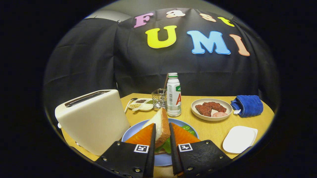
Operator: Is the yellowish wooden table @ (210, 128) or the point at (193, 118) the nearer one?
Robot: the yellowish wooden table @ (210, 128)
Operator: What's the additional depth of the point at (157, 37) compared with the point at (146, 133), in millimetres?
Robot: 485 millimeters
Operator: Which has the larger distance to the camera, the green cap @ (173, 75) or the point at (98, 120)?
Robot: the green cap @ (173, 75)
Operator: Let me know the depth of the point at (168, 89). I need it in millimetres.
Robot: 316 millimeters
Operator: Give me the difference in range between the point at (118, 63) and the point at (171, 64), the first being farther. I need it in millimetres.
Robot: 140 millimeters
